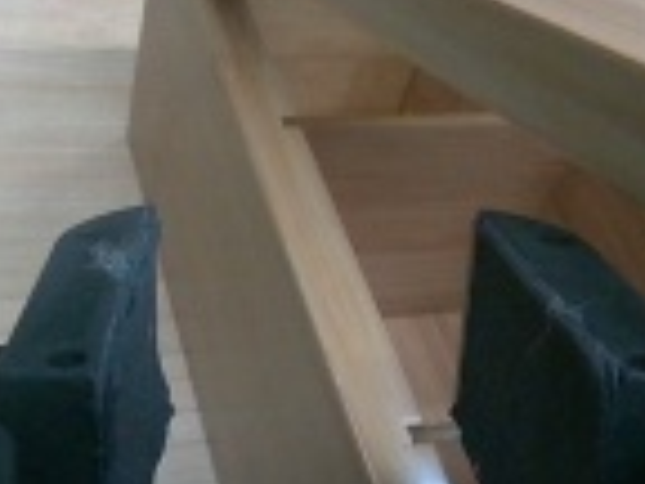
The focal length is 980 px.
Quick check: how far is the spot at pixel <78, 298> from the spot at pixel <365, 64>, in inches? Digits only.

8.0

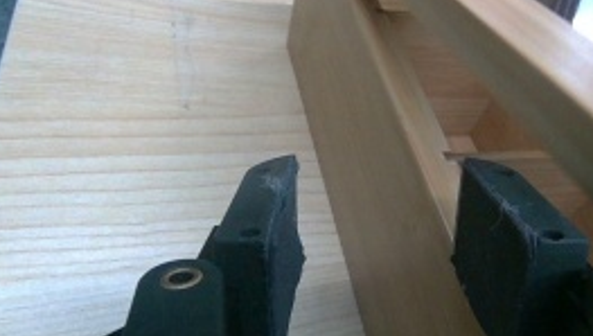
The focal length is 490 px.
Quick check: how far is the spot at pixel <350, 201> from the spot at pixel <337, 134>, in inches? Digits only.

1.2

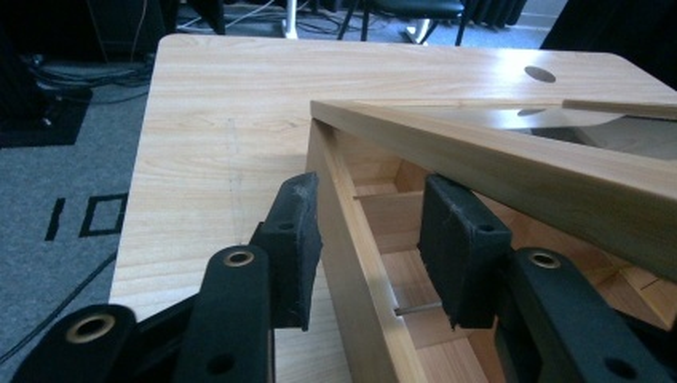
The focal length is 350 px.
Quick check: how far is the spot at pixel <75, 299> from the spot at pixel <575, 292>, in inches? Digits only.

38.9

